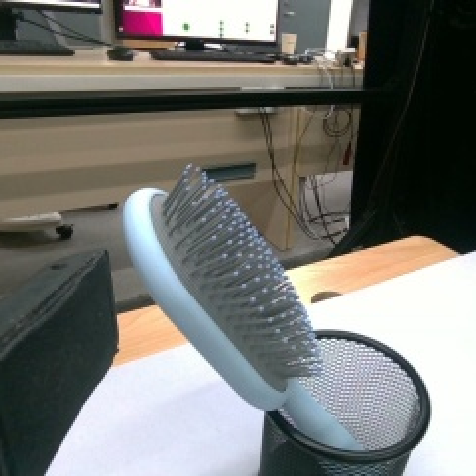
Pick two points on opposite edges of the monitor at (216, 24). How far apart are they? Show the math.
True size ≈ 61.4 cm
Endpoints: (116, 24), (276, 24)
Size in pixels = 276 − 116 = 160 px
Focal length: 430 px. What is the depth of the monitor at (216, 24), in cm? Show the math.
Depth = focal length × true size ÷ size in pixels = 430 × 61.4 ÷ 160 = 165.0 cm
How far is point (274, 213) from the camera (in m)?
1.80
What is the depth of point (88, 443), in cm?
29.3
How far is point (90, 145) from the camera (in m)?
1.27
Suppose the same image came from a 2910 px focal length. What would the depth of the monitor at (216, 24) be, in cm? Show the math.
Depth = focal length × true size ÷ size in pixels = 2910 × 61.4 ÷ 160 = 1116.7 cm
